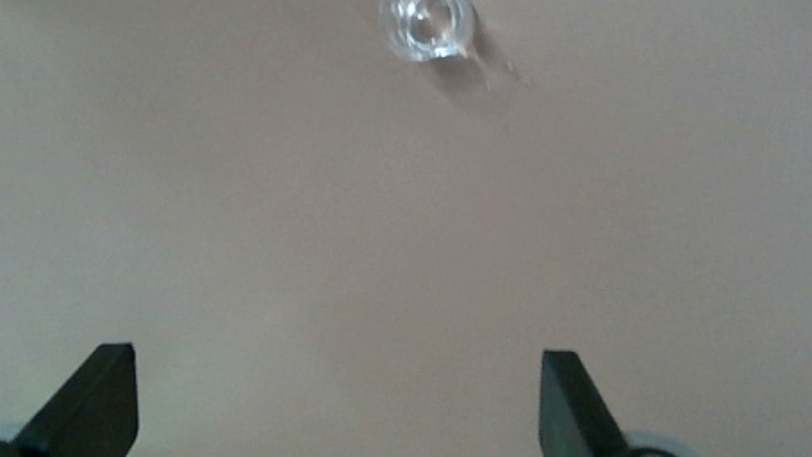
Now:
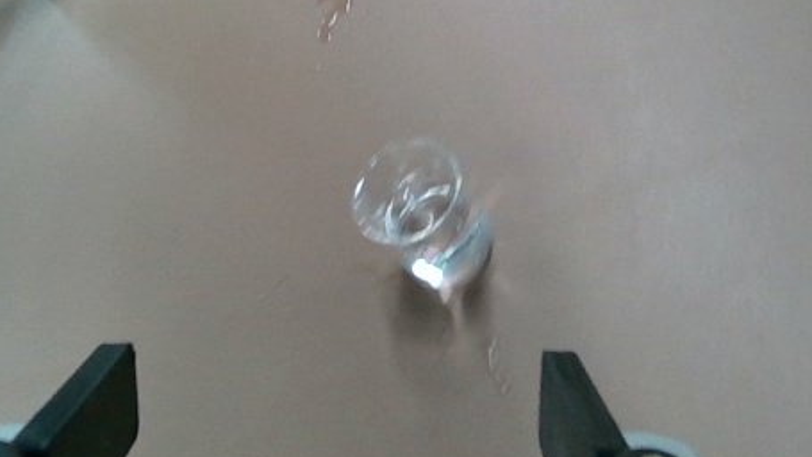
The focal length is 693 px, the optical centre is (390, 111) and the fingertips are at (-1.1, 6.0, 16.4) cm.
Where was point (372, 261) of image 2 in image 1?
[405, 62]
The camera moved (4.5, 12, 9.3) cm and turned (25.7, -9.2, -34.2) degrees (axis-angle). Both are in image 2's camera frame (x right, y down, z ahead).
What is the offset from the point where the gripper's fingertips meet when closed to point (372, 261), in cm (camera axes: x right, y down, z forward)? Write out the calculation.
Match in image 1: (405, 62)
Lens distortion: small
Corrected for the turn = (405, 62) rotated by (-25.7, 9.2, 34.2) degrees = (448, 423)
Disparity in y = 423 - 261 = 162 px
Pixels from centre = 423 - 111 = 312 px
Depth = (focal length * move down - pixels from centre * move ahead) / disparity = (693 * 12 - 312 * 9.3) / 162 = (8316 - 2901.6) / 162 = 5414.4 / 162 = 33.4 cm
Right of the camera = (x - centre x) * depth / focal length = (372 - 390) * 33.4 / 693 = -0.9 cm
Down from the camera = (y - centre y) * depth / focal length = (261 - 111) * 33.4 / 693 = 7.2 cm
Offset = (right, down, depth) - fingertips = (-0.9, 7.2, 33.4) - (-1.1, 6.0, 16.4) = (0.2, 1.2, 17.0) cm
Between the fingers? no
